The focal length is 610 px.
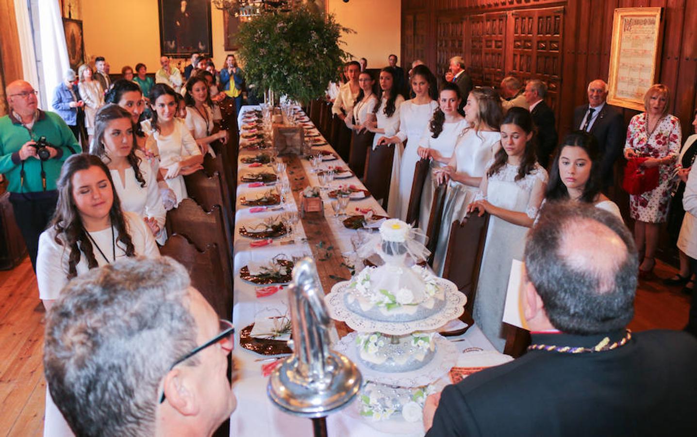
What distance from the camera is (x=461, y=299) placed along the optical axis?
6.84 feet

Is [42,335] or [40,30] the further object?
[40,30]

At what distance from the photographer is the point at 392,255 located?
2.04m

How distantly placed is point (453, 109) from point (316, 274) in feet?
8.55

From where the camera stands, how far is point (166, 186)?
419 cm

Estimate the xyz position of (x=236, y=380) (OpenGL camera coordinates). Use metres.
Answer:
(-0.40, -0.58, -2.20)

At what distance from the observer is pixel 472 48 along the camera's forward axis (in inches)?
459

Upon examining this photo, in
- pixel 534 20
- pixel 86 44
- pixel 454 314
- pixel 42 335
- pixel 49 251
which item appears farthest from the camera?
pixel 86 44

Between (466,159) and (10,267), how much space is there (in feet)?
14.5

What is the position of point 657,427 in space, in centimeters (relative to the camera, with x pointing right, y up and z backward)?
(68, -46, -134)

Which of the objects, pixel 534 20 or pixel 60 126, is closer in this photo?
pixel 60 126

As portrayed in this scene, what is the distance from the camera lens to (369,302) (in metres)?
1.96

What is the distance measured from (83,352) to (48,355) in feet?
0.29

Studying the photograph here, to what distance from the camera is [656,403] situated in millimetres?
1341

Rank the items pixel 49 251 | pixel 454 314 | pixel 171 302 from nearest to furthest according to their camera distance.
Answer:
1. pixel 171 302
2. pixel 454 314
3. pixel 49 251

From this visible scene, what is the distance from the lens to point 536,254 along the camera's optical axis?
136cm

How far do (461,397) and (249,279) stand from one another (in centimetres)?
189

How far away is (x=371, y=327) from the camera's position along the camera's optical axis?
189 cm

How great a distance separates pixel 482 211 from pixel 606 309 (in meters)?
1.89

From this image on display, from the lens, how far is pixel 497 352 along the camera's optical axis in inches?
92.0

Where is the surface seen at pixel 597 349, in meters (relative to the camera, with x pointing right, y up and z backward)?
(0.54, -0.28, -1.32)

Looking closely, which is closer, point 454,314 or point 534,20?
point 454,314

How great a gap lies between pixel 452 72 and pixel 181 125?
245 inches
